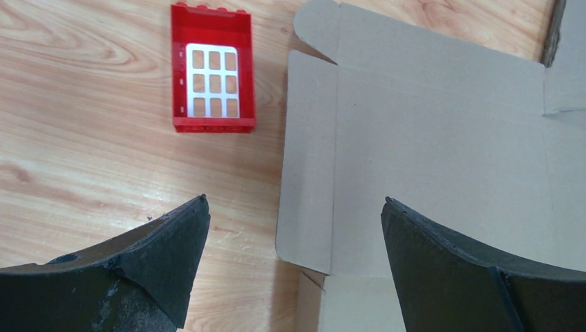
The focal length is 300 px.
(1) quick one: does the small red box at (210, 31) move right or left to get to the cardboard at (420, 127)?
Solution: Right.
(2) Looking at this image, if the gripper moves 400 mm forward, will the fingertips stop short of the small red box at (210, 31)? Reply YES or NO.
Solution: NO.
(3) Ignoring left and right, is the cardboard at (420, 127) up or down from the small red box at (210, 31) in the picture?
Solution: Down.
